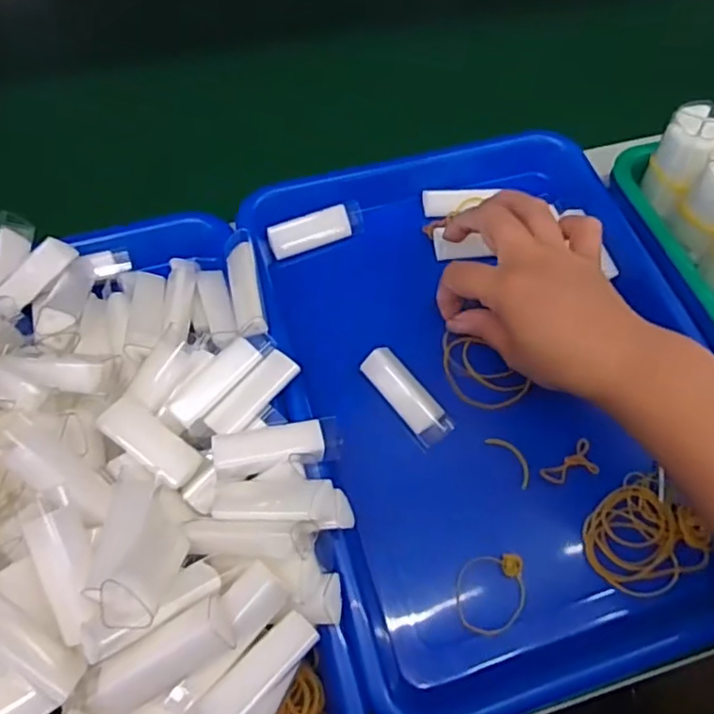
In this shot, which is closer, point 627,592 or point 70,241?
point 627,592

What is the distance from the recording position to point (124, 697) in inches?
9.62

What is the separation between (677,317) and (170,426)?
12.23 inches

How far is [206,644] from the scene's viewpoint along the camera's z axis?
0.240 metres

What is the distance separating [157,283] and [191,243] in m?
0.040

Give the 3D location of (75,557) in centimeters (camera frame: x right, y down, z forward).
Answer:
(-11.8, 8.4, 25.7)

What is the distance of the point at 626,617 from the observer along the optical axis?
31.4 cm

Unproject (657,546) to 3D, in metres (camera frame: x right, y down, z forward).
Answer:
(0.162, 0.103, 0.330)

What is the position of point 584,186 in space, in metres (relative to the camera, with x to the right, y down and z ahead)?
(0.159, -0.120, 0.428)

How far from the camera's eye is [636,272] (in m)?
0.400

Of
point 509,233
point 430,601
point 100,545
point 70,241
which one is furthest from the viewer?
point 70,241

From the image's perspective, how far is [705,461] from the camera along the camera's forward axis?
10.70 inches

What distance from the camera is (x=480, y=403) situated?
36.9cm

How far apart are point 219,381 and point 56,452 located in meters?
0.086

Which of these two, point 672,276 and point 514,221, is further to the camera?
point 672,276

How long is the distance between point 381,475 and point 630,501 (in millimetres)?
140

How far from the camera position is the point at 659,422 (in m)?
0.288

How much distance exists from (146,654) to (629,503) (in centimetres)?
25.8

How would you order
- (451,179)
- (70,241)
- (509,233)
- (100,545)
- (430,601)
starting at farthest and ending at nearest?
(451,179), (70,241), (509,233), (430,601), (100,545)

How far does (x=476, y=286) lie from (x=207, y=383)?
159 mm

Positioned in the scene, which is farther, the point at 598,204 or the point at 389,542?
the point at 598,204

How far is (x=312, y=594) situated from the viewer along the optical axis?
0.275 meters

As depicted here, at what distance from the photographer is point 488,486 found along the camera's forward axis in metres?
0.348
